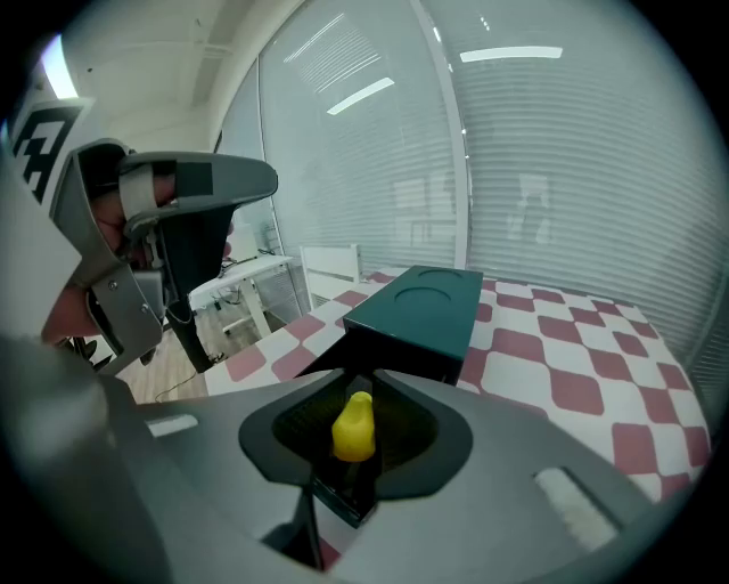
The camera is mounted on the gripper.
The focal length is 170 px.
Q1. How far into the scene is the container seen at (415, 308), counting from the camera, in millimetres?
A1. 207 millimetres.

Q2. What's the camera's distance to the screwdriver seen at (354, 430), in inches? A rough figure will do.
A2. 3 inches.

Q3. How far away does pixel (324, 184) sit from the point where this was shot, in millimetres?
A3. 644 millimetres.

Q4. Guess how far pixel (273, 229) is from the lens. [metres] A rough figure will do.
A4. 1.04 metres.

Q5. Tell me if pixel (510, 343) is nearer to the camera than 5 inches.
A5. No.

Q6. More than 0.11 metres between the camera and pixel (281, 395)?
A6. No.

